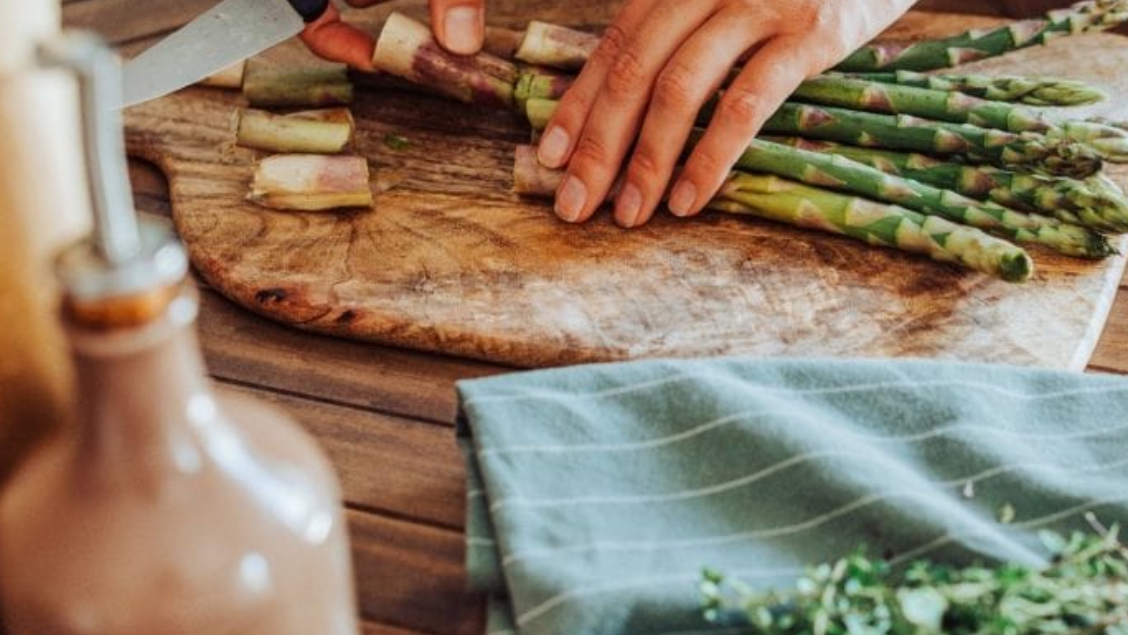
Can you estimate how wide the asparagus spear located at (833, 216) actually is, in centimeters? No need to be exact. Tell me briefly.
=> Best guess: 1 cm.
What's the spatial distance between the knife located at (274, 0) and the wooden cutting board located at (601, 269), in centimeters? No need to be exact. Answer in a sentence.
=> It's about 14 cm.
